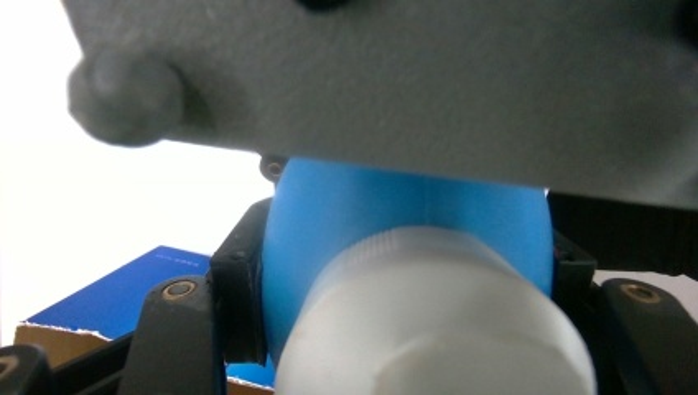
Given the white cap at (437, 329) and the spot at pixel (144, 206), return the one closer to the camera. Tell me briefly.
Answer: The closer one is the white cap at (437, 329).
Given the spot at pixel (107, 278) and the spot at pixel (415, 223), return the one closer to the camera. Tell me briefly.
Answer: The closer one is the spot at pixel (415, 223).
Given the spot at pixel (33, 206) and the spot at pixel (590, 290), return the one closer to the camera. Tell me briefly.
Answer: The closer one is the spot at pixel (590, 290).
